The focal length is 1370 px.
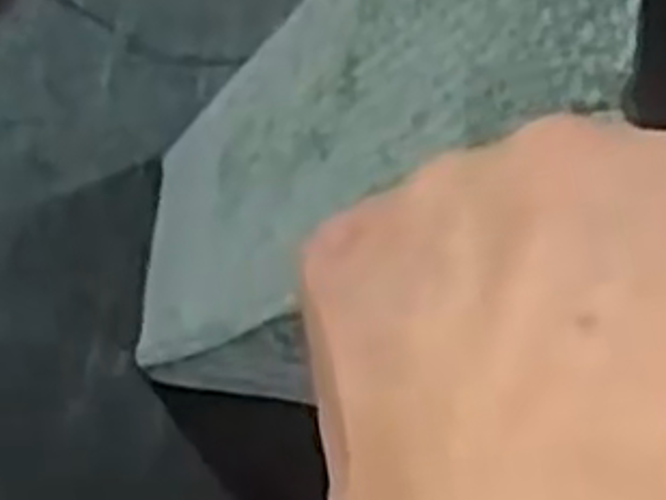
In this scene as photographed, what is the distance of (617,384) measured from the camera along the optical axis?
23.2 centimetres

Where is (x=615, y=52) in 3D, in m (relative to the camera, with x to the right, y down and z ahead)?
(0.058, -0.041, 0.312)

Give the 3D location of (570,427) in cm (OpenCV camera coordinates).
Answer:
(3.8, 2.9, 23.1)

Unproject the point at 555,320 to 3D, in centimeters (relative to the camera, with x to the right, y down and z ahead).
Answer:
(3.6, 1.2, 23.9)

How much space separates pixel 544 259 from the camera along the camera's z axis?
242mm

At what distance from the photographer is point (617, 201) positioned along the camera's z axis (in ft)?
0.80

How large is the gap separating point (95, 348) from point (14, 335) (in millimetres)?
46

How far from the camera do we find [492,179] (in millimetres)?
248

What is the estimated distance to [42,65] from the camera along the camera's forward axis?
742 mm

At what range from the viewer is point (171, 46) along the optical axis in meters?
0.77

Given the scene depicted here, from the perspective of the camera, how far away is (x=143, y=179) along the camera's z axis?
75.1 cm

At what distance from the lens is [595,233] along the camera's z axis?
241 mm

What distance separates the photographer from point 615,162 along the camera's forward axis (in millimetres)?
245
